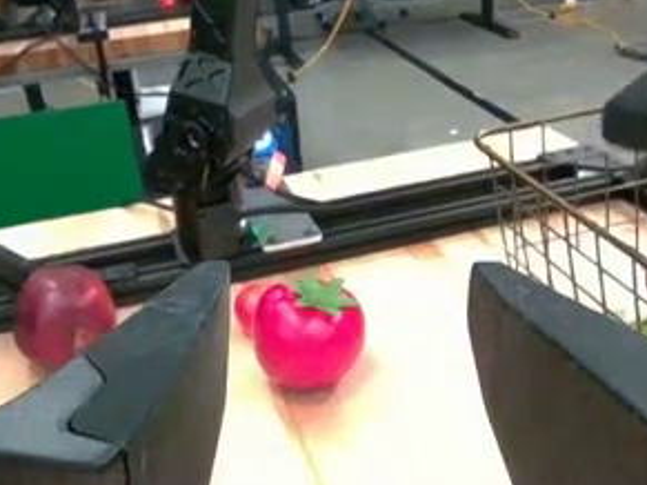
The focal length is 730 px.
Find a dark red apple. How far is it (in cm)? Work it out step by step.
Position in the image: (63, 301)
Endpoints: (15, 344), (100, 279)
Span in the image = sqrt((100 - 15)^2 + (344 - 279)^2) = 107 px
True span ≈ 6.8 cm
Distance = focal length * true span / span in the image = 730 * 6.8 / 107 = 46.4 cm
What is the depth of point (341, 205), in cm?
62.8
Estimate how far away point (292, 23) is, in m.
4.163
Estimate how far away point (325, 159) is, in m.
2.686
